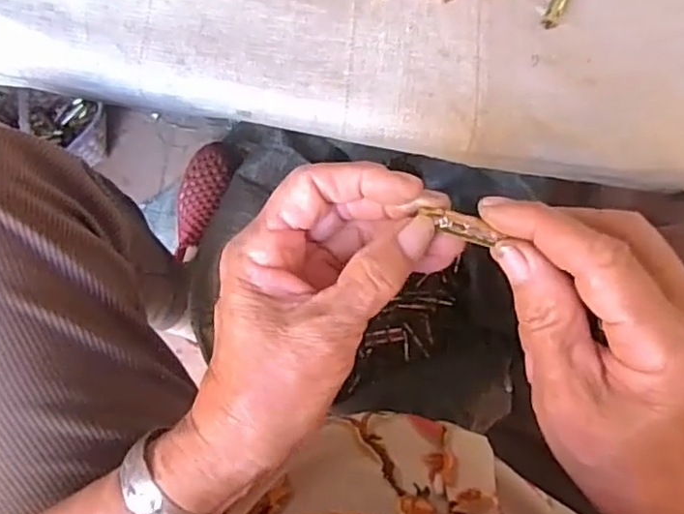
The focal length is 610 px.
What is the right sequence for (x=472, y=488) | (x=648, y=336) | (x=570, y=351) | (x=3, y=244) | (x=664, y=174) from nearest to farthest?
(x=648, y=336)
(x=570, y=351)
(x=3, y=244)
(x=472, y=488)
(x=664, y=174)

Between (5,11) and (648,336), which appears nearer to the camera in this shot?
(648,336)

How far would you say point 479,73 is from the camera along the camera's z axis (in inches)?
15.03

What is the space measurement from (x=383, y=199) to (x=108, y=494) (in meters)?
0.17

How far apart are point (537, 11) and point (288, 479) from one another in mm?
318

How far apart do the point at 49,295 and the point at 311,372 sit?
17.1cm

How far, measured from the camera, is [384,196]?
0.25m

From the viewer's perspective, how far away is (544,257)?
0.24m

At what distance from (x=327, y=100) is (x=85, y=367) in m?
0.21

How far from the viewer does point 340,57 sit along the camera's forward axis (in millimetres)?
375

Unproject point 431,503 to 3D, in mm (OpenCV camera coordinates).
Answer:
(42, 125, 328)

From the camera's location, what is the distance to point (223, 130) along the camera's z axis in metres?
0.77

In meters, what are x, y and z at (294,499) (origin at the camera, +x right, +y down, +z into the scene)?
(-0.027, 0.124, 0.321)

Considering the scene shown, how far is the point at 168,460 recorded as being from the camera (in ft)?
0.83

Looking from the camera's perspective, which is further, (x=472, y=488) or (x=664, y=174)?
(x=664, y=174)

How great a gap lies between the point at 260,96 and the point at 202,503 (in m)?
0.23

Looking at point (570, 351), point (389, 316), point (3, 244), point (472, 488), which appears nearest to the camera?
point (570, 351)

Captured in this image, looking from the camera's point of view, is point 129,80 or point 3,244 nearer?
point 3,244

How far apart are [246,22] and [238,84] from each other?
0.04m

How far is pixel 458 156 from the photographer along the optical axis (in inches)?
15.20

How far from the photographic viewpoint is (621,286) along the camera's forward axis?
221 millimetres

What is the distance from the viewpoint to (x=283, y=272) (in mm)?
249

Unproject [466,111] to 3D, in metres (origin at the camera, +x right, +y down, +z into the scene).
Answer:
(0.072, -0.089, 0.375)
